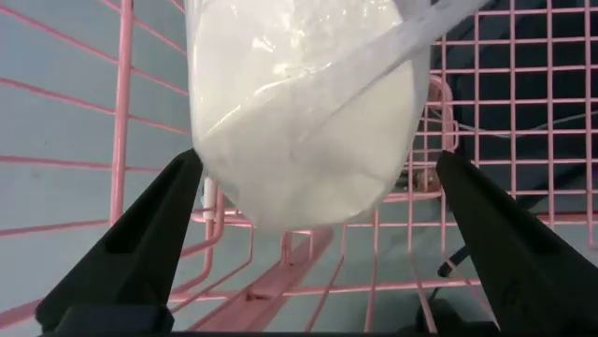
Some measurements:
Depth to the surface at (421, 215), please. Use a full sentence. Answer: The z-distance from the camera to the surface at (421, 215) is 787 millimeters.
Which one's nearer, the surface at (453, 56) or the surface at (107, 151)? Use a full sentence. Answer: In this photo, of the surface at (453, 56) and the surface at (107, 151), the one closer to the camera is the surface at (453, 56).
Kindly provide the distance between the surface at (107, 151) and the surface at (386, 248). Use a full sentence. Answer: Taking depth into account, the surface at (107, 151) and the surface at (386, 248) are 841 millimeters apart.
